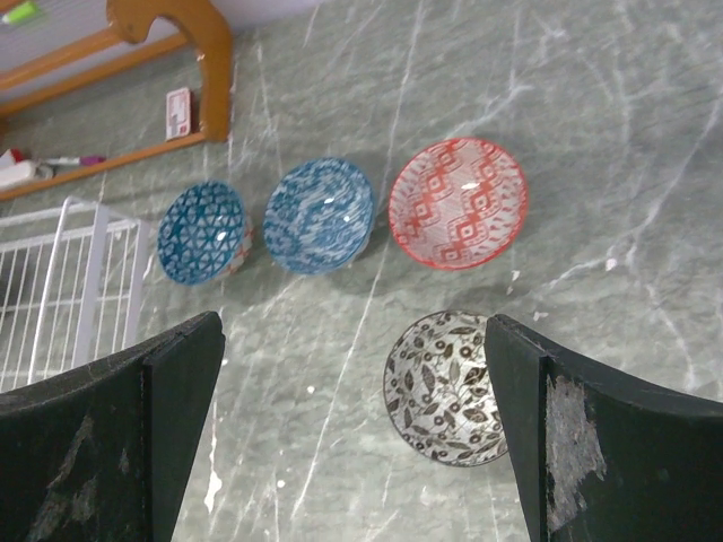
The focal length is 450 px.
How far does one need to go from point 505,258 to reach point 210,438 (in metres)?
0.358

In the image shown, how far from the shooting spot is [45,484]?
6.6 cm

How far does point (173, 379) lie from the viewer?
0.357ft

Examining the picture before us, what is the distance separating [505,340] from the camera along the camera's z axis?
13.0 cm

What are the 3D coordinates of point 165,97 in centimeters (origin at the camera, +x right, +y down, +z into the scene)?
(-29.3, -24.4, 63.1)

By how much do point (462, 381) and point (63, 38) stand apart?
0.641 metres

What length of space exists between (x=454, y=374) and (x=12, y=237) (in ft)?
2.329

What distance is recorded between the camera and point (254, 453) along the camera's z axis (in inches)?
17.71

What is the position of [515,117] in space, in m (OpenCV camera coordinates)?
(0.144, -0.148, 0.437)

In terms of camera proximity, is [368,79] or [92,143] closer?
[368,79]

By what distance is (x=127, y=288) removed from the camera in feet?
1.871

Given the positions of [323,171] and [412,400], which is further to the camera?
[323,171]

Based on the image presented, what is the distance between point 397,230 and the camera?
1.281 ft

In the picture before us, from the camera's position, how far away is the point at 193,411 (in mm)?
123

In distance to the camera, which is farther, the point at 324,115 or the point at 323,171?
the point at 324,115

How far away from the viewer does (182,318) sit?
0.525 metres

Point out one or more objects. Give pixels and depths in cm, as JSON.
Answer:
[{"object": "black-and-white bowl", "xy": [446, 387], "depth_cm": 38.9}, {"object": "red bowl", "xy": [458, 203], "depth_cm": 42.5}]

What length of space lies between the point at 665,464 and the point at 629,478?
0.40 inches
